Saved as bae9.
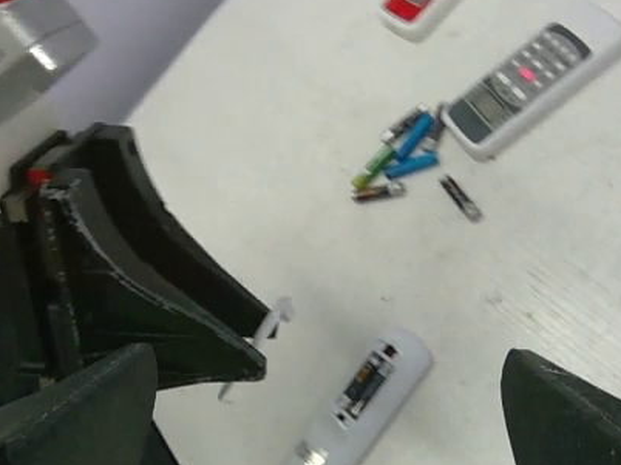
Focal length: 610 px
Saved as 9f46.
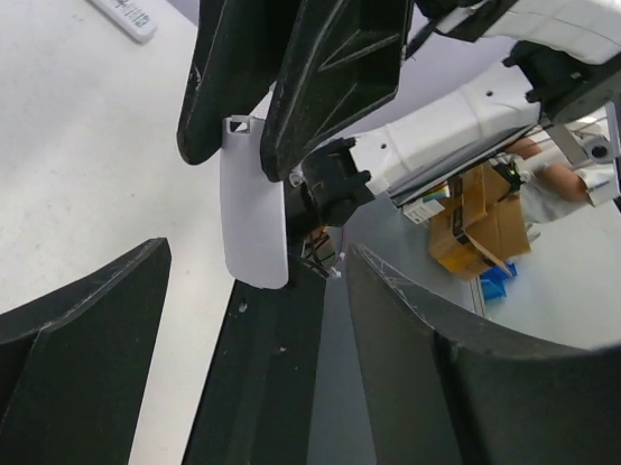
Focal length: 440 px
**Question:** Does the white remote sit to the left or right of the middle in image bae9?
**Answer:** right

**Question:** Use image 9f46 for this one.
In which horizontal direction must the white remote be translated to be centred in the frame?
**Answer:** right

